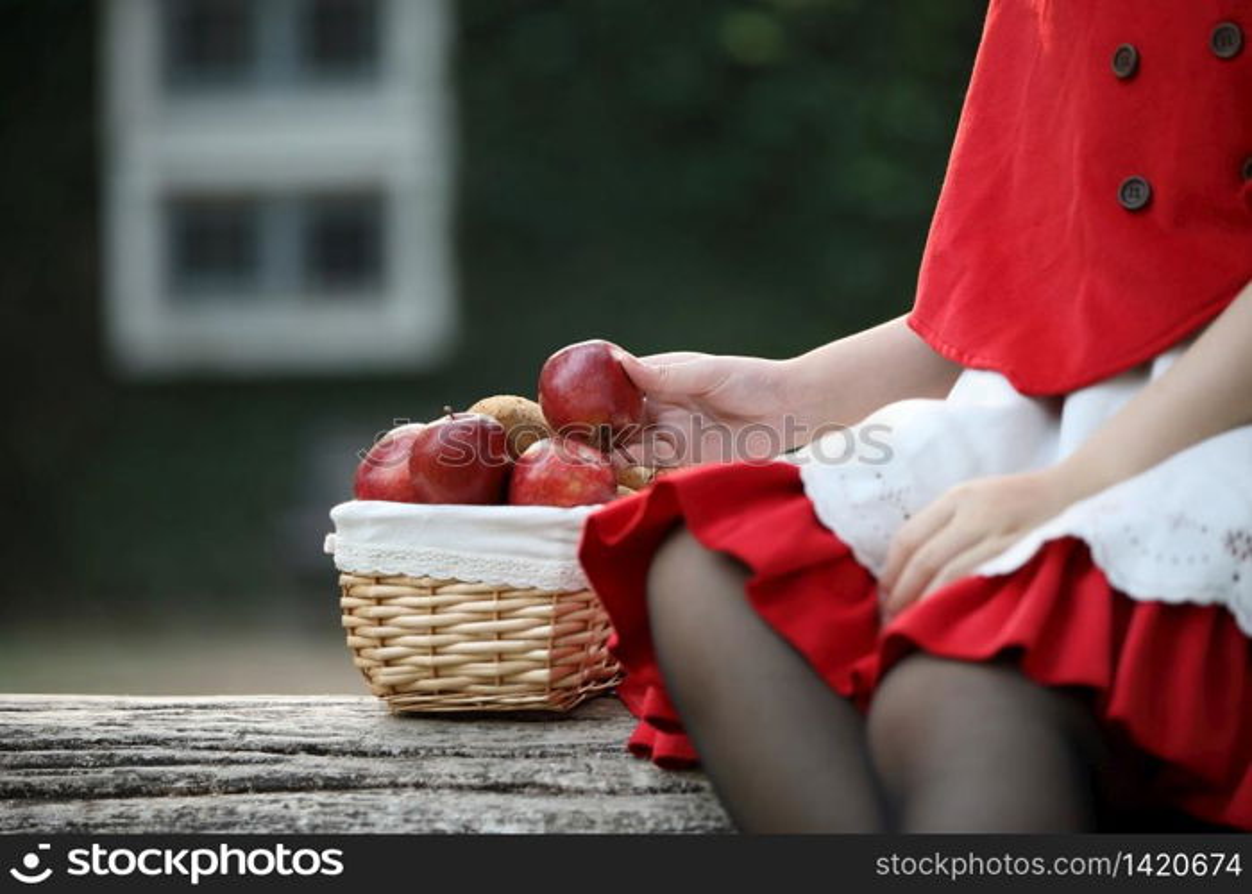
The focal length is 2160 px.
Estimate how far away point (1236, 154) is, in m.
1.256
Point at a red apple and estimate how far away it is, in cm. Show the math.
Position in the image: (589, 392)
Edge pixels: (548, 358), (628, 430)
Size in the image = √((628 - 548)² + (430 - 358)²) = 108 px
Physical size ≈ 7.8 cm
Depth = focal length × physical size / size in the image = 2160 × 7.8 / 108 = 156.0 cm
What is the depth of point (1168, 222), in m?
1.255
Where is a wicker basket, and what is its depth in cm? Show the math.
Position in the image: (465, 615)
Edge pixels: (326, 548), (616, 662)
Size in the image = √((616 - 326)² + (662 - 548)²) = 312 px
Physical size ≈ 20.9 cm
Depth = focal length × physical size / size in the image = 2160 × 20.9 / 312 = 144.7 cm
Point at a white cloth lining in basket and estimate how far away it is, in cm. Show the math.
Position in the image: (460, 542)
Edge pixels: (328, 535), (576, 549)
Size in the image = √((576 - 328)² + (549 - 535)²) = 248 px
Physical size ≈ 16.5 cm
Depth = focal length × physical size / size in the image = 2160 × 16.5 / 248 = 143.7 cm
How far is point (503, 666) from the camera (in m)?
1.459
